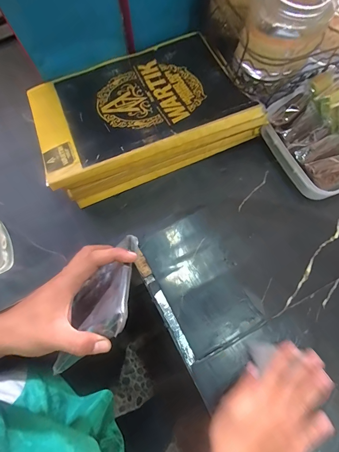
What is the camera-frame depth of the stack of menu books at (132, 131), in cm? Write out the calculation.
Edges: (47, 185), (256, 102)
Physical size across the line of sight ~ 39.7 cm
Size in pixels = sqrt((256 - 47)**2 + (185 - 102)**2) = 225 px
Focal length ~ 270 px
Distance from the camera = focal length * physical size / size in pixels = 270 * 39.7 / 225 = 47.6 cm
